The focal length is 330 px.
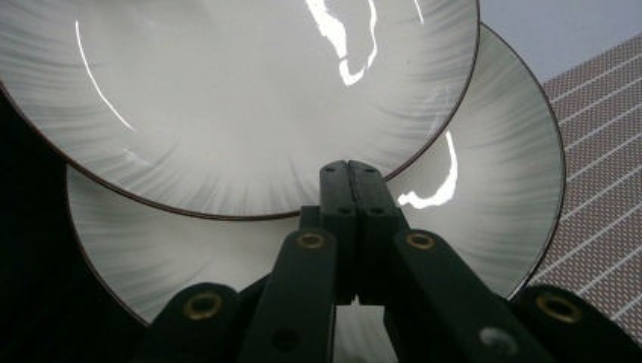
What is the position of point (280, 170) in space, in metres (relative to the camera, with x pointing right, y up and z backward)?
(-0.016, 0.005, -0.136)

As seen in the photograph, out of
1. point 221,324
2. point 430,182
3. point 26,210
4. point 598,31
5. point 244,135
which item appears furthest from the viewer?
point 26,210

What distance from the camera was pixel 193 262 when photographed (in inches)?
4.52

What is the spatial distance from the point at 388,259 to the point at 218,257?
0.221ft

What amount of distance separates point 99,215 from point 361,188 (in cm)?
9.1

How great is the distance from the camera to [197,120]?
0.147m

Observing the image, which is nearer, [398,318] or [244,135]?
[398,318]

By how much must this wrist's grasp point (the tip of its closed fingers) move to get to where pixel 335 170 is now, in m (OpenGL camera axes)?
(-0.004, 0.010, 0.010)

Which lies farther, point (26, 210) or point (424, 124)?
point (26, 210)

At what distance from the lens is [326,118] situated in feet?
0.504

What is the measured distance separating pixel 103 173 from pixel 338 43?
121 mm

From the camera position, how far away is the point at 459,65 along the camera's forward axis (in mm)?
132

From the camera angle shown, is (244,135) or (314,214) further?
(244,135)

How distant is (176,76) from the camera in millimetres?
154

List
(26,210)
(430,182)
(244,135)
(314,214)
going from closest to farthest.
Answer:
(314,214), (430,182), (244,135), (26,210)

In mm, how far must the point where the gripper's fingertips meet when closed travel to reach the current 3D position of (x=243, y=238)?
41

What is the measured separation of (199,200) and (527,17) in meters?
0.234

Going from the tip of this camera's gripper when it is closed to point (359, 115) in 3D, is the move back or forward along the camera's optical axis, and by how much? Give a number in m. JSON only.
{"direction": "forward", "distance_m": 0.039}

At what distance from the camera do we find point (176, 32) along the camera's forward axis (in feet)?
0.514

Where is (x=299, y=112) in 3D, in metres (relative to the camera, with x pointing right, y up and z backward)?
(-0.010, 0.032, -0.156)

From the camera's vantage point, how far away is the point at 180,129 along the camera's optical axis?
142 mm

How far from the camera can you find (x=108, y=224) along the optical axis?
112 mm

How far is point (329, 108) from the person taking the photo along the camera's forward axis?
0.514 feet

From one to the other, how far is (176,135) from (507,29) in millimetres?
208

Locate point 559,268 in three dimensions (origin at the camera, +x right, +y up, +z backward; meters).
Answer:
(0.098, -0.036, -0.134)

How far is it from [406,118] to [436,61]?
0.030 metres

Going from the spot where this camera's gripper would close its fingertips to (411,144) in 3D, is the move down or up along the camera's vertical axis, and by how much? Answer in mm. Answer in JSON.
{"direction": "up", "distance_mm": 21}
